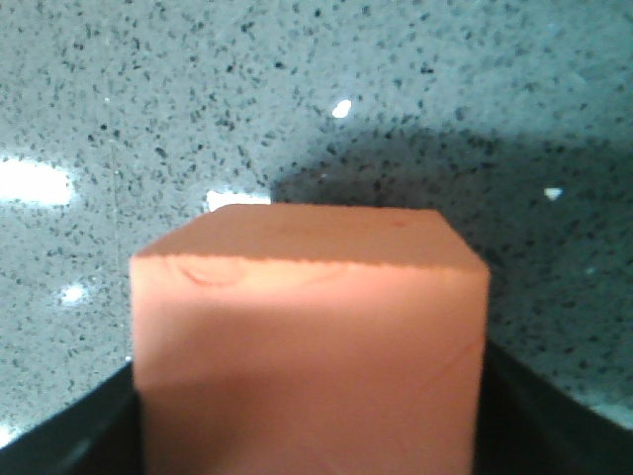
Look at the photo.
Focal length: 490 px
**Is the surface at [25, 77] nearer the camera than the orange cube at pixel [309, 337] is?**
No.

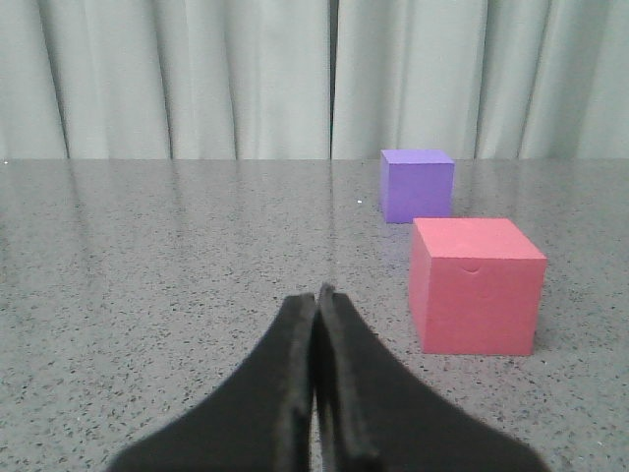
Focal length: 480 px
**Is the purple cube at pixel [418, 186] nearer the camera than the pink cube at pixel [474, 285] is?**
No.

